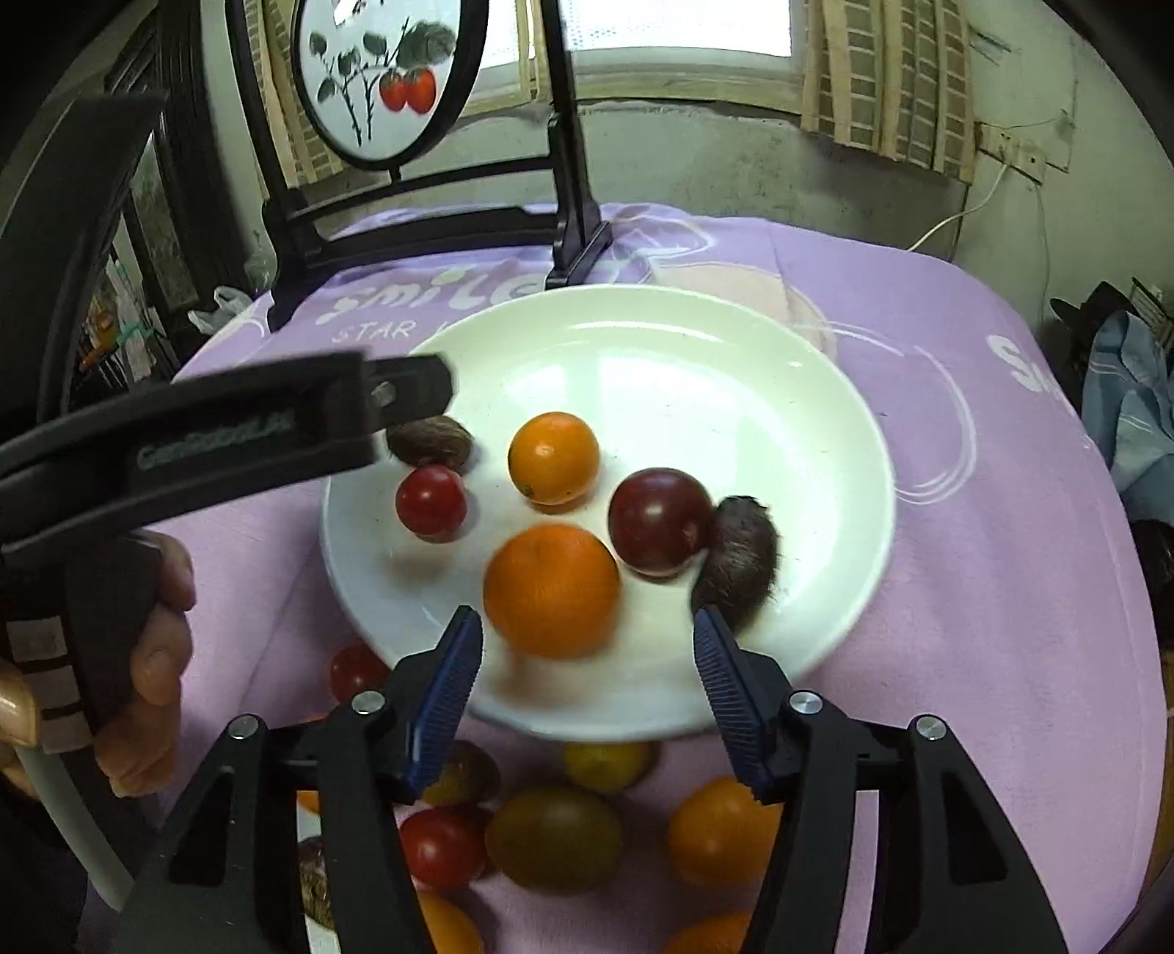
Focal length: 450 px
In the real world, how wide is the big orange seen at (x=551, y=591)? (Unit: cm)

Around 4.5 centimeters, I'd say.

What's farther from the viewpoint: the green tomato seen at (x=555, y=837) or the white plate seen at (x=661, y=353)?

It's the white plate.

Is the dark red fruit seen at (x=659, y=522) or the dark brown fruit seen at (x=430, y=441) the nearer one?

I'd say the dark red fruit.

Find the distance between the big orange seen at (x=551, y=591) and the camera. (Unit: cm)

It's 13.2 centimeters away.

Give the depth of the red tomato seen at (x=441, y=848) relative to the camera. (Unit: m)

Roughly 0.100 meters.

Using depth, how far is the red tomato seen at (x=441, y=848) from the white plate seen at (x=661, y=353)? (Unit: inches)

Roughly 10.1 inches in a straight line.

